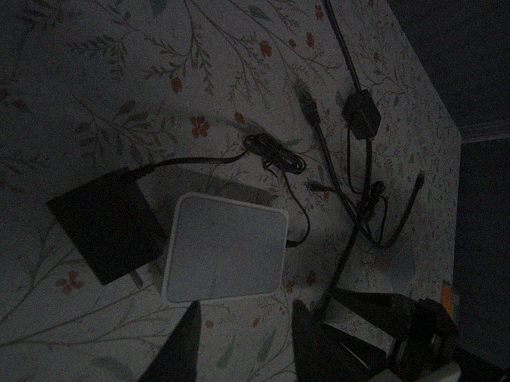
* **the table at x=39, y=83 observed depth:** 11.0 cm
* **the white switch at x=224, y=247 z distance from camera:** 15.7 cm
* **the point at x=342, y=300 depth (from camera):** 23.2 cm
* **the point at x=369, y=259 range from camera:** 34.0 cm
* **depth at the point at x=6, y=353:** 10.3 cm
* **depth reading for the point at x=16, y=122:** 10.5 cm
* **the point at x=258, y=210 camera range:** 17.6 cm
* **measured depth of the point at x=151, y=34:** 14.5 cm
